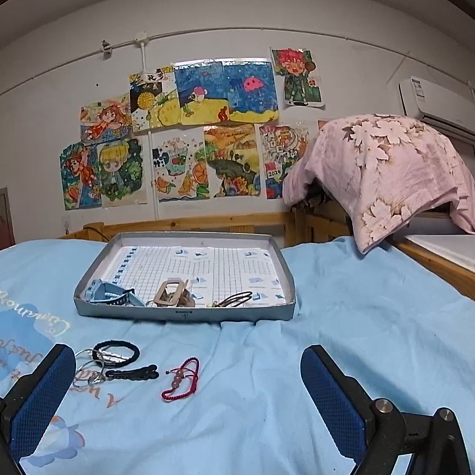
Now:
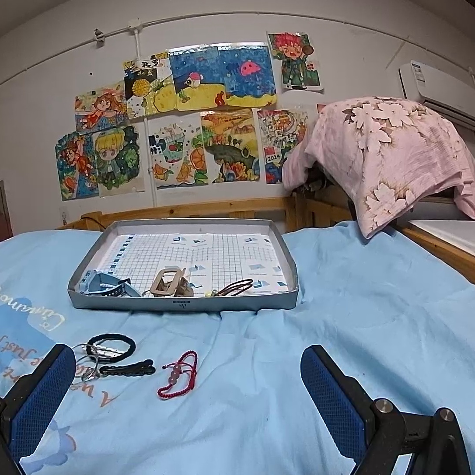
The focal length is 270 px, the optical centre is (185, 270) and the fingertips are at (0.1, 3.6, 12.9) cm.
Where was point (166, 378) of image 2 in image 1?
[169, 383]
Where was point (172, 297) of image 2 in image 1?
[175, 307]
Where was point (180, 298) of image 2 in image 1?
[183, 308]
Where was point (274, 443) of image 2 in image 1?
[270, 443]
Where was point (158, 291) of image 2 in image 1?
[161, 301]
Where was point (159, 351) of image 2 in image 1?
[162, 357]
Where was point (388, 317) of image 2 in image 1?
[380, 328]
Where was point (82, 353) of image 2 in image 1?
[87, 358]
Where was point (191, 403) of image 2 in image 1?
[193, 406]
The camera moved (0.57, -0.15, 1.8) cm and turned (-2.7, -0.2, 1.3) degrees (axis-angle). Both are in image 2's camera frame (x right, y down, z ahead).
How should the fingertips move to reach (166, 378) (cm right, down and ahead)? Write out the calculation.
Same point in image 1: (169, 383)
Lens distortion: small
With the camera's turn undone = (169, 383) rotated by (2.7, 0.2, -1.3) degrees = (173, 369)
Parallax in y = 369 - 378 = -9 px, too small to triangulate
Depth: about 24.6 cm
Right of the camera: about -1.9 cm
Down from the camera: about 10.5 cm
Offset = (right, down, depth) - fingertips = (-1.9, 10.5, 24.6) - (0.1, 3.6, 12.9) = (-2.0, 6.9, 11.7) cm
Would closing now pinch that exact spot? no
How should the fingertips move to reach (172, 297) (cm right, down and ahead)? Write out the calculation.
Same point in image 1: (175, 307)
Lens distortion: small
With the camera's turn undone = (175, 307) rotated by (2.7, 0.2, -1.3) degrees = (177, 294)
Parallax in x = 177 - 172 = 5 px, too small to triangulate
Depth: about 37.7 cm
Right of the camera = (x - centre x) * depth / focal length = (172 - 185) * 37.7 / 270 = -1.8 cm
Down from the camera = (y - centre y) * depth / focal length = (297 - 270) * 37.7 / 270 = 3.8 cm
Offset = (right, down, depth) - fingertips = (-1.8, 3.8, 37.7) - (0.1, 3.6, 12.9) = (-1.9, 0.2, 24.8) cm
Would closing now pinch that exact spot? no
